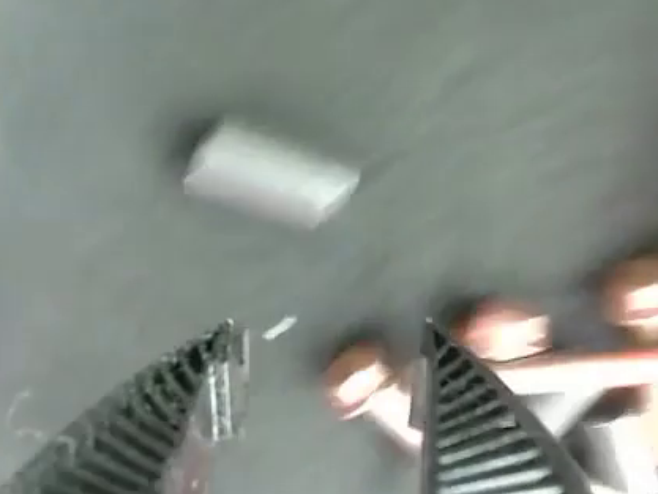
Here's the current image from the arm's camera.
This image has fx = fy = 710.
In the real scene, point (x=371, y=209) and the lone sleeve @ (x=270, y=174) are separated by one inch, point to point.
In this image, the depth of the lone sleeve @ (x=270, y=174) is roughly seven inches.
Measured point to point, point (x=291, y=374) and point (x=152, y=2) are five inches apart.
The camera is separated from point (x=371, y=209) by eight inches.
In this image, the depth of point (x=467, y=407) is roughly four inches.
Point (x=311, y=288) sits deeper in the scene than point (x=18, y=138), by one inch.
Along the camera's viewing axis, point (x=73, y=231) is eight inches out.
Measured point to point, point (x=467, y=407) and point (x=73, y=231) are five inches apart.
